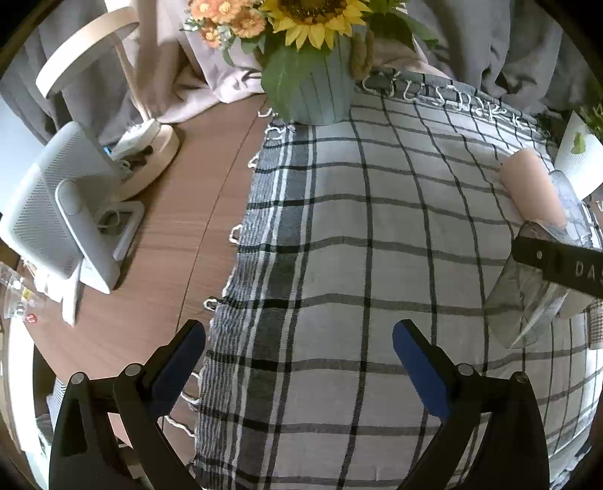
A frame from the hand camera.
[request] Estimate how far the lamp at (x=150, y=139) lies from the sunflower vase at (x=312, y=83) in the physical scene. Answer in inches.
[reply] around 11.3 in
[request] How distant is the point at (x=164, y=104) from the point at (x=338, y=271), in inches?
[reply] around 20.4 in
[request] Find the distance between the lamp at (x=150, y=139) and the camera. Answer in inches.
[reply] around 12.1 in
